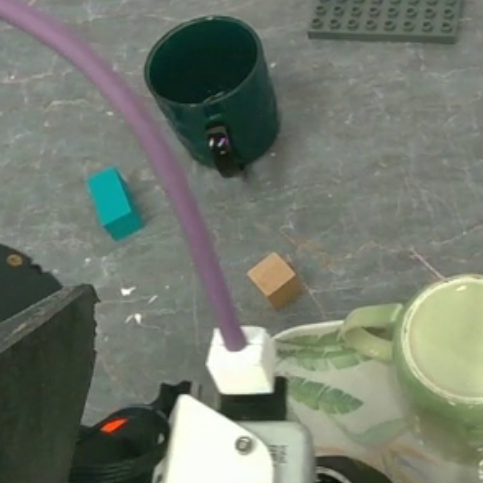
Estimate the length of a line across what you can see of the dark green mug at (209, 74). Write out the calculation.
Real size ≈ 11.6 cm
Endpoints: (179, 26), (261, 155)
Size in the image = √((261 − 179)² + (155 − 26)²) = 153 px
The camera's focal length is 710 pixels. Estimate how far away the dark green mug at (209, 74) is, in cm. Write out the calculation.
Depth = focal length × real size / size in the image = 710 × 11.6 / 153 = 53.8 cm
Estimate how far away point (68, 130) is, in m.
0.620
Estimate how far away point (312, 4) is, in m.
0.649
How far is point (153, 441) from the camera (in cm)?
28.0
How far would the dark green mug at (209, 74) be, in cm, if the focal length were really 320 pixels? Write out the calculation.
Depth = focal length × real size / size in the image = 320 × 11.6 / 153 = 24.3 cm
